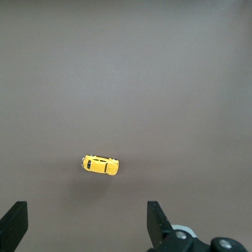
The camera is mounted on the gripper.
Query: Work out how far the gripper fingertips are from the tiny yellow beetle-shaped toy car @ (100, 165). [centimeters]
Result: It's 42.8 centimeters.
